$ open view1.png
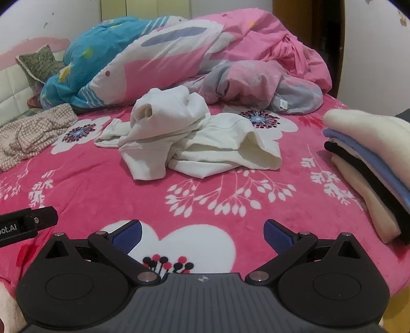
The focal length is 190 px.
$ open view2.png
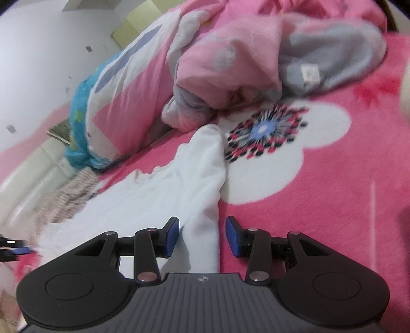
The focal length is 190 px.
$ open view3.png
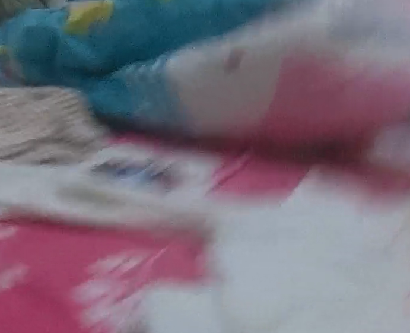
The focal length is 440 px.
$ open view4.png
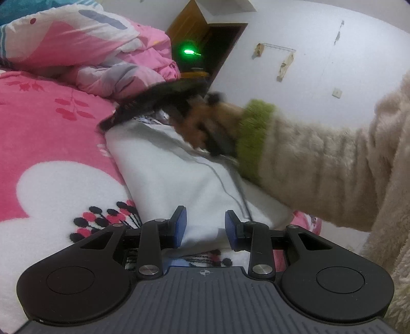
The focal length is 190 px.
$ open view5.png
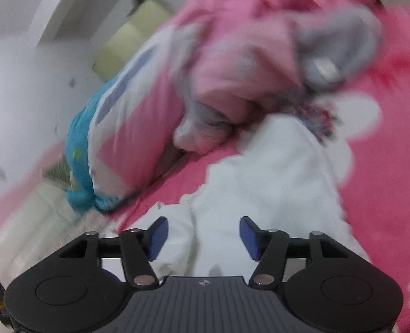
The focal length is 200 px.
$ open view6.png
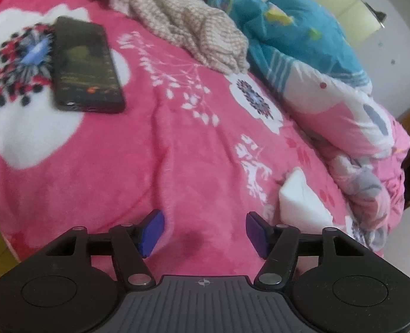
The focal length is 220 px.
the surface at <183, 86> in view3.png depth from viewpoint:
681 millimetres.
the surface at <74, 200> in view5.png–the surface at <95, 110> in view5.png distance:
372 millimetres.
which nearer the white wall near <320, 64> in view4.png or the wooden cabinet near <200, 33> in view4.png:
The white wall.
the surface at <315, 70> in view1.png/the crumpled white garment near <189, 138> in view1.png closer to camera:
The crumpled white garment near <189, 138> in view1.png.
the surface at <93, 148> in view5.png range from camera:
468 millimetres.
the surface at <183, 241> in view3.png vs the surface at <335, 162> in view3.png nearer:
The surface at <183, 241> in view3.png.
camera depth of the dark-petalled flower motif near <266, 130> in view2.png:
240 millimetres.
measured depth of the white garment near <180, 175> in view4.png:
197 millimetres.
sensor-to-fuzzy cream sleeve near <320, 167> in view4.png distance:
197 millimetres.
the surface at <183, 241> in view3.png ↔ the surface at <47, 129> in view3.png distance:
252 millimetres.
